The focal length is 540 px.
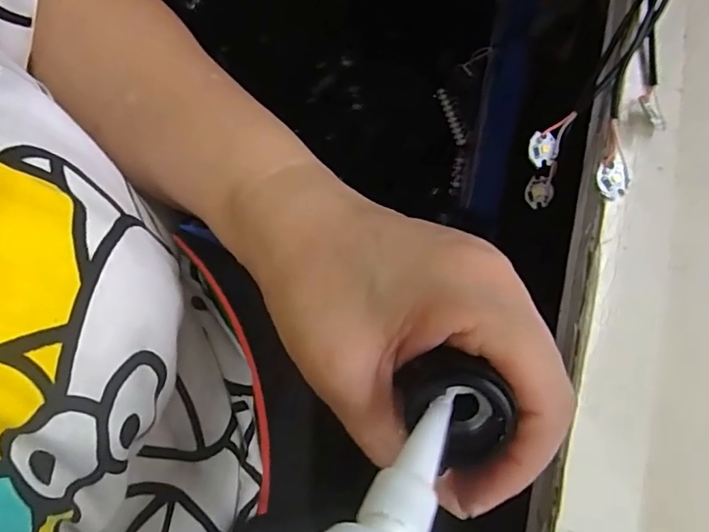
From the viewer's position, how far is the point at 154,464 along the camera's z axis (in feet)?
0.68

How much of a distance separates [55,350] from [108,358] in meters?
0.01

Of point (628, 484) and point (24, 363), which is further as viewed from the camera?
point (628, 484)

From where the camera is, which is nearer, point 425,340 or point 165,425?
point 425,340

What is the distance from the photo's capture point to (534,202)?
25.5 centimetres

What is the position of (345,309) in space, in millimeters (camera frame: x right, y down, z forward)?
(-2, 12, 148)

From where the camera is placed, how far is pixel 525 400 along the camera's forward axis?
13.8cm

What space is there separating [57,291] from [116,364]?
0.03 m

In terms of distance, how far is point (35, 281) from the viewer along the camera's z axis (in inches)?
5.76

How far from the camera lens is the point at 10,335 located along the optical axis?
0.466 feet

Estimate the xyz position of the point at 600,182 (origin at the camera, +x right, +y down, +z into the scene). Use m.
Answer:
(0.096, -0.033, 0.211)

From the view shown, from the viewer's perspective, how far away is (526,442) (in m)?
0.14

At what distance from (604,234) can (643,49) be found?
84mm

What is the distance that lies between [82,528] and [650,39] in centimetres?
27.7

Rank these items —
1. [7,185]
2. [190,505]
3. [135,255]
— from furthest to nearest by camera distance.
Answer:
[190,505], [135,255], [7,185]

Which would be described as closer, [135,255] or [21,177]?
[21,177]

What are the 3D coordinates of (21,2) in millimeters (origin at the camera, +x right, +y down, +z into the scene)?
(-130, -103, 211)

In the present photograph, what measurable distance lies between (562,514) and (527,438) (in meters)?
0.07

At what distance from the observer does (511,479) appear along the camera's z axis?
0.470 ft

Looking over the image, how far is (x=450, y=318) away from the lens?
141 millimetres

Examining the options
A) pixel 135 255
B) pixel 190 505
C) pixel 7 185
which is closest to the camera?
pixel 7 185

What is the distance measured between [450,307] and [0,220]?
0.12m

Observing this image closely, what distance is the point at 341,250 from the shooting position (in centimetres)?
15.2
